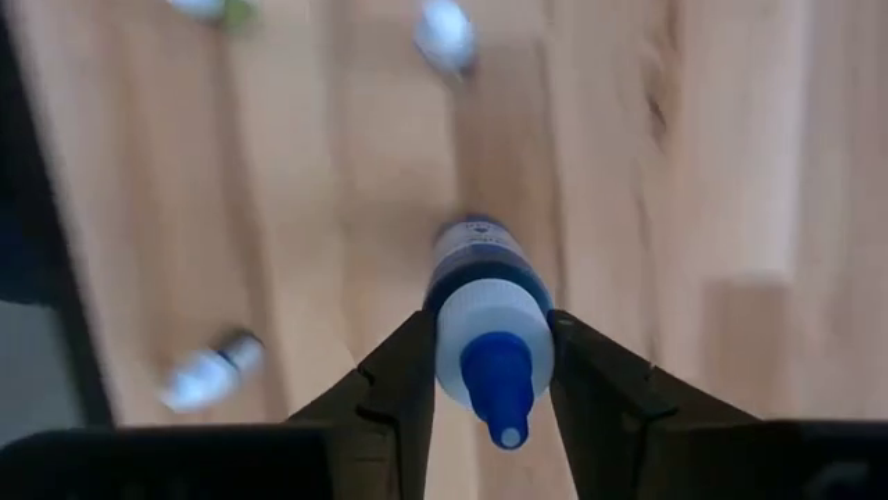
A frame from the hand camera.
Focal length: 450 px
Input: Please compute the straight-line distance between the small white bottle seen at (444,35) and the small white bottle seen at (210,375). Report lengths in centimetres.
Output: 15.9 cm
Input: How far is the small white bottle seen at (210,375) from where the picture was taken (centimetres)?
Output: 18.3 cm
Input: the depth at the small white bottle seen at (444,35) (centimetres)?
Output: 13.8 cm
